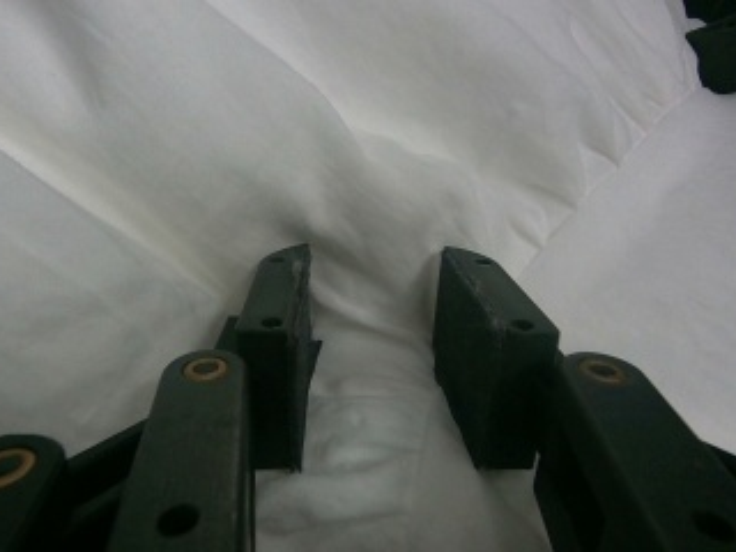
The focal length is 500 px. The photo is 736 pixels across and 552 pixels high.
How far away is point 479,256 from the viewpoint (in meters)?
0.11

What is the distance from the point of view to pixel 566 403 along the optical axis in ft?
0.23

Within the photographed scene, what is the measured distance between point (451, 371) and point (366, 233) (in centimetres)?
4.1

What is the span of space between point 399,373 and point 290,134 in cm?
6.4

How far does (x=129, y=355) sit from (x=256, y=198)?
0.04m

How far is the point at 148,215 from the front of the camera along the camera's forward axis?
0.11 meters

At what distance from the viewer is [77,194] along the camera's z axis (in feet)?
0.34

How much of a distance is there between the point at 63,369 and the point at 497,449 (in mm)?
83

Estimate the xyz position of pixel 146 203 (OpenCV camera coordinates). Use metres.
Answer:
(-0.050, -0.016, 0.108)

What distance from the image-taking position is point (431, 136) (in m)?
0.15

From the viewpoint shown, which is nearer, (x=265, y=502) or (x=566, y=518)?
(x=566, y=518)

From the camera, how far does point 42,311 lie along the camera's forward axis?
0.312 feet

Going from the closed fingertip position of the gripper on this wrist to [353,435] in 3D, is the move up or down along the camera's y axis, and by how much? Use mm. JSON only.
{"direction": "down", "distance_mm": 25}

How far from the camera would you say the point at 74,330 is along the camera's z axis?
0.321ft

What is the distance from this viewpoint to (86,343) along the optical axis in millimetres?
98

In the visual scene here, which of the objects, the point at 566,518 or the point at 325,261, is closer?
the point at 566,518

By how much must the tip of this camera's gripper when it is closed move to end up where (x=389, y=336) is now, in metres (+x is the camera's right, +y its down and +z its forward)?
(0.005, 0.008, 0.013)

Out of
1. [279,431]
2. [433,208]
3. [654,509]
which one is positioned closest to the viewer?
[654,509]

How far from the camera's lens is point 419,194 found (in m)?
0.13

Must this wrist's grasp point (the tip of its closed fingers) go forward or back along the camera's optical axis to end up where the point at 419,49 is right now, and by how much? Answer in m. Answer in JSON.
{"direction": "forward", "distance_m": 0.045}

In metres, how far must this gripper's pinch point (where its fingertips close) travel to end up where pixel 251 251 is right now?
0.03

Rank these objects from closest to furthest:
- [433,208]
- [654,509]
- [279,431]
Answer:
[654,509], [279,431], [433,208]

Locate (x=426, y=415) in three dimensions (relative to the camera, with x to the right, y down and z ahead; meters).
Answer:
(0.012, 0.030, 0.108)

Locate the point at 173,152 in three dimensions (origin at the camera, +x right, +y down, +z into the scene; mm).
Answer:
(-45, -28, 111)

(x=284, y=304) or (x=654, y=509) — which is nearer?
(x=654, y=509)

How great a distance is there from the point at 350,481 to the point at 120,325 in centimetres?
5.7

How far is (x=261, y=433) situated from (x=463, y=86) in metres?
0.13
